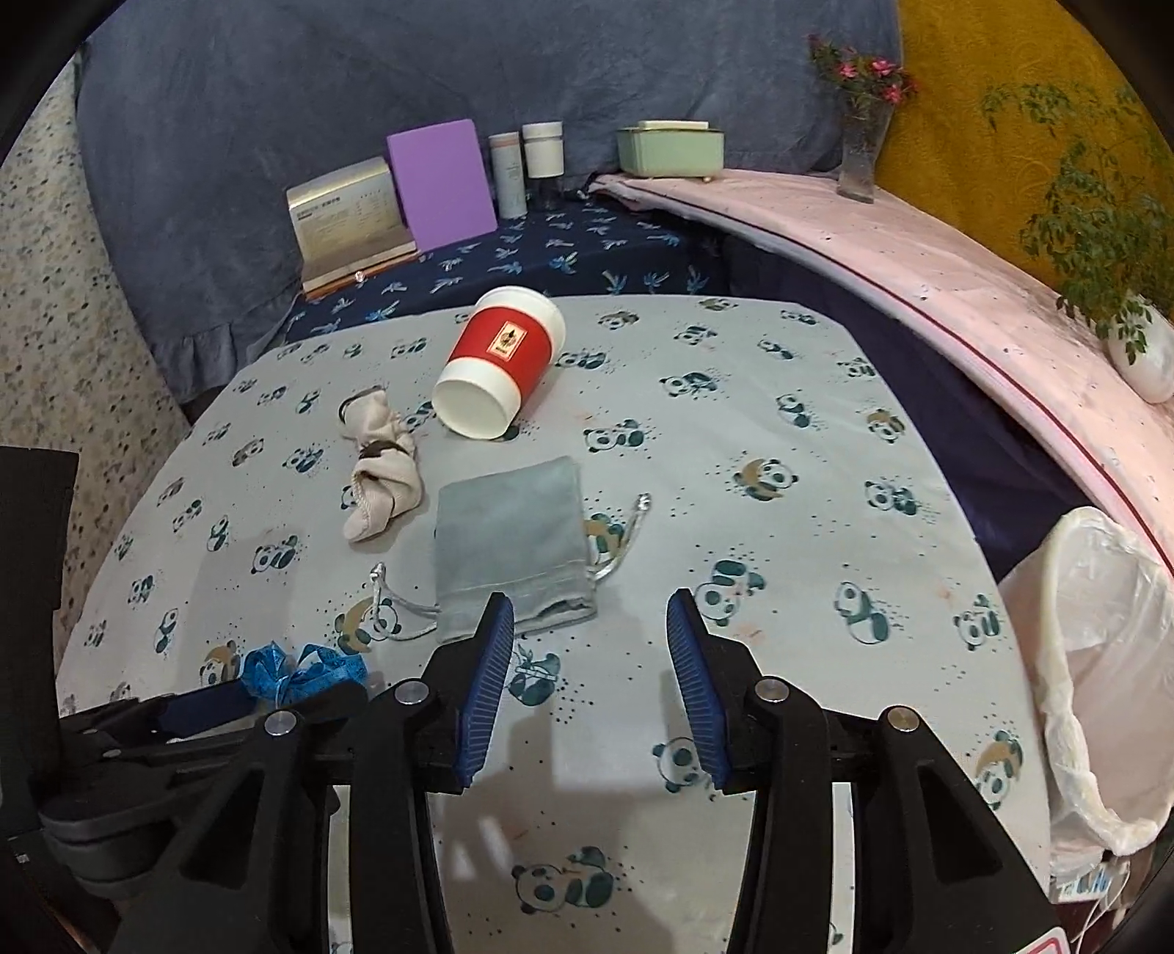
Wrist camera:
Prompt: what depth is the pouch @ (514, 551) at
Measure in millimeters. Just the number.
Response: 213

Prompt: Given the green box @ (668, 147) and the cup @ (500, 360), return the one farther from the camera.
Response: green box

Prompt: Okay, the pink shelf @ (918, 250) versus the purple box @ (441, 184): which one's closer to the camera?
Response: pink shelf

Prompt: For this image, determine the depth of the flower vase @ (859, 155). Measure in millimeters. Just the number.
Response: 685

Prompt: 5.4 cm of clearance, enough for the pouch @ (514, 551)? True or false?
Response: false

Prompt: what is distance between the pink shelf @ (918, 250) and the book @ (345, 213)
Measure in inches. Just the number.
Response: 38.9

